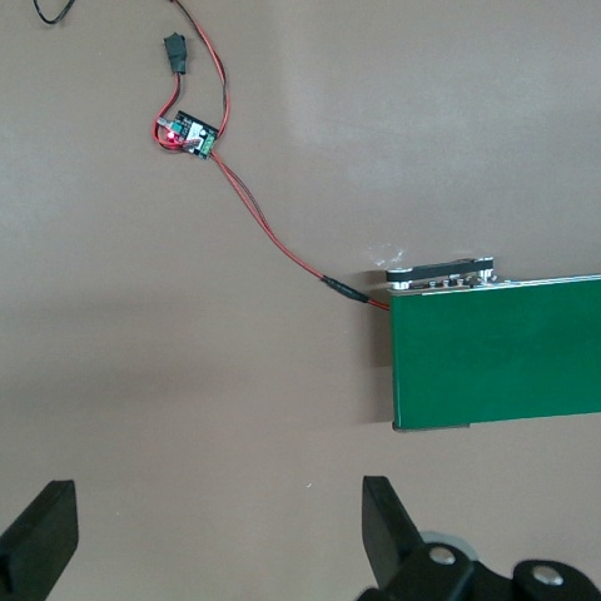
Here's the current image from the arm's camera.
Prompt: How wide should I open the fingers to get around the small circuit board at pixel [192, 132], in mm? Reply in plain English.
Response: A gripper closing on the small circuit board at pixel [192, 132] needs an opening of about 35 millimetres.

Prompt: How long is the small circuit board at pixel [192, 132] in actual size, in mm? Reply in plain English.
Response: The estimate for the length of the small circuit board at pixel [192, 132] is 50 millimetres.

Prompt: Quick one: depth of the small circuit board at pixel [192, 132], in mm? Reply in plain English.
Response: Judging by eye, the small circuit board at pixel [192, 132] is 527 millimetres from the camera.

